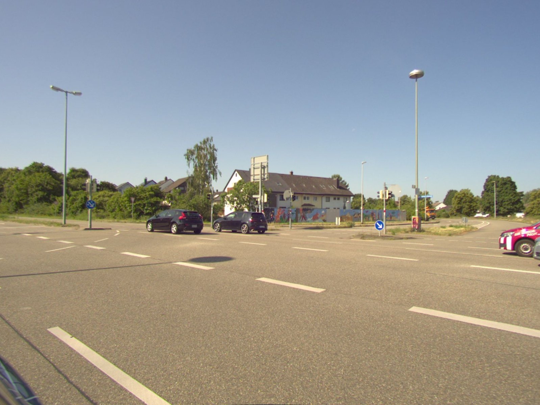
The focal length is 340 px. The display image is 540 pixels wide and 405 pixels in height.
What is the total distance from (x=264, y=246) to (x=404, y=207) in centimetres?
6382

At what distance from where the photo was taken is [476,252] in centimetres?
1256

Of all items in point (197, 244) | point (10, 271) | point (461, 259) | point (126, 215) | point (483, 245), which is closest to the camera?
point (10, 271)

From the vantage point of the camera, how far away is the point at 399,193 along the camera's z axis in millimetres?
23886

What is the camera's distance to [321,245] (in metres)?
14.3

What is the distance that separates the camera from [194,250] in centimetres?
1132

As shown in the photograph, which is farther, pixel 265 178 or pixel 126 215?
pixel 126 215

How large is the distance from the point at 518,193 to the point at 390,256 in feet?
281

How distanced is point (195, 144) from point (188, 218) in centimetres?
3518

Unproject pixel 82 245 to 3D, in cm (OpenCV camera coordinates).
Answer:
(-716, 160, 1288)

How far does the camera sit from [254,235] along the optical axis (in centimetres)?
2120

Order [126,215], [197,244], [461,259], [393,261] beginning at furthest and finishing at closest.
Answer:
[126,215] > [197,244] > [461,259] > [393,261]

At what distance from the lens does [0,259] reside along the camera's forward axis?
9.39 metres

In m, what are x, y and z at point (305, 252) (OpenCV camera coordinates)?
(1.14, 1.59, 10.92)

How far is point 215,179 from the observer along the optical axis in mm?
57140

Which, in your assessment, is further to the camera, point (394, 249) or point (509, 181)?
point (509, 181)

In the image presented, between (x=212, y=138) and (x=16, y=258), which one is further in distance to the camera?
(x=212, y=138)

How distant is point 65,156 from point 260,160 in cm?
1530

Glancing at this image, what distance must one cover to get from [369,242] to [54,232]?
18.3 m

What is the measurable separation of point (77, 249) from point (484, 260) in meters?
13.0

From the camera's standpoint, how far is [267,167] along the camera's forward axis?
28111 millimetres

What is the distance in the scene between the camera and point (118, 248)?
1179 centimetres

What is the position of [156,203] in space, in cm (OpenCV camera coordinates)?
(-1616, 5, 4789)
